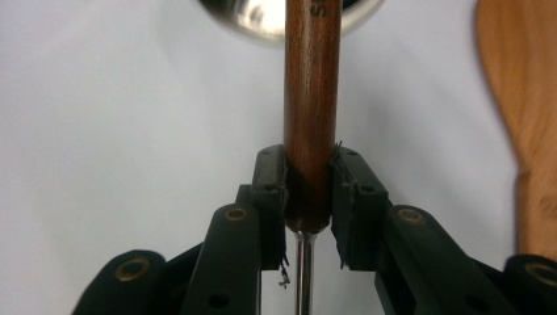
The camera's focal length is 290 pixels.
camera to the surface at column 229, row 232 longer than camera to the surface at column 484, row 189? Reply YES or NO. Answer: NO
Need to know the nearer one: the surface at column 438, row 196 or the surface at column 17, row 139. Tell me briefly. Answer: I'd say the surface at column 438, row 196.
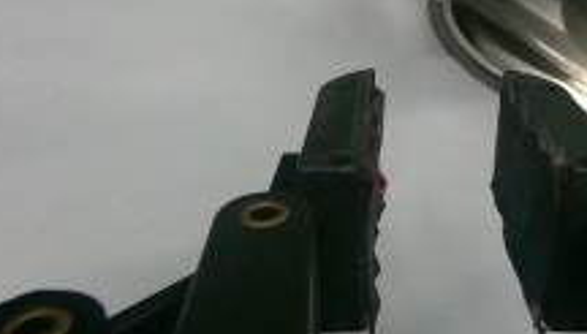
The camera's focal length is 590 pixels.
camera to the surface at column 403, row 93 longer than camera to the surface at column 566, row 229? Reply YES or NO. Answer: YES
